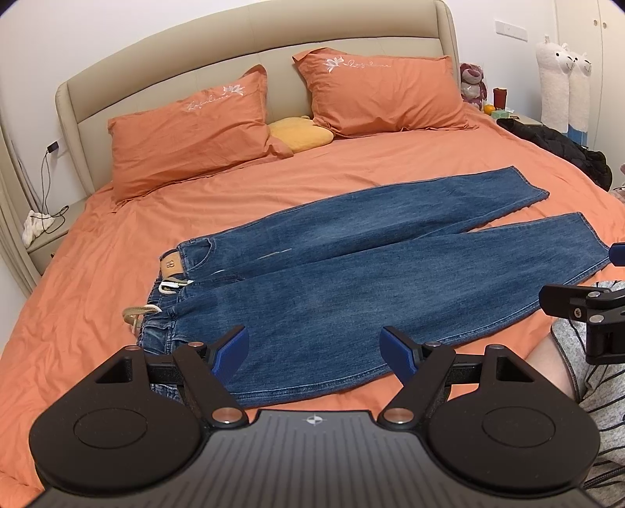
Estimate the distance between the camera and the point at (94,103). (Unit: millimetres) 871 mm.
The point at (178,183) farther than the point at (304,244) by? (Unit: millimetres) 351 mm.
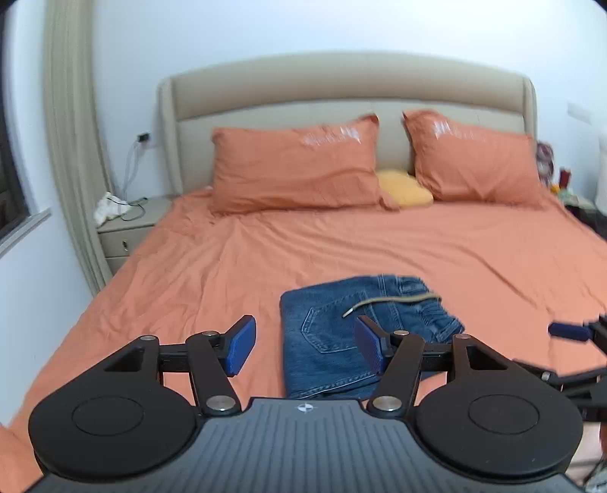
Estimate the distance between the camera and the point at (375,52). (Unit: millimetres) 978 mm.
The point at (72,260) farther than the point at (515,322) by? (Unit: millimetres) 577 mm.
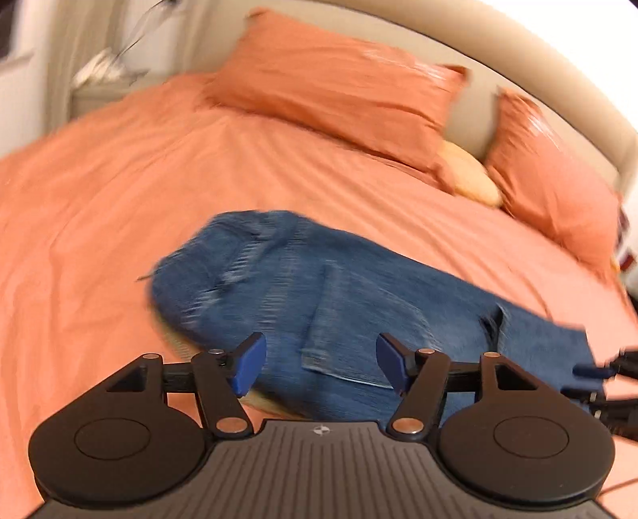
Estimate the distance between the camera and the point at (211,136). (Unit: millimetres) 519 mm.
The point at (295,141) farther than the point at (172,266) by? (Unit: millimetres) 373 mm.
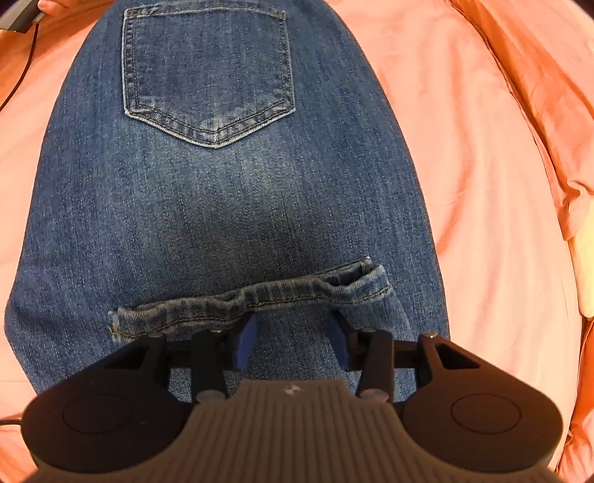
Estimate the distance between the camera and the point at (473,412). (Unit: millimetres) 48 mm.
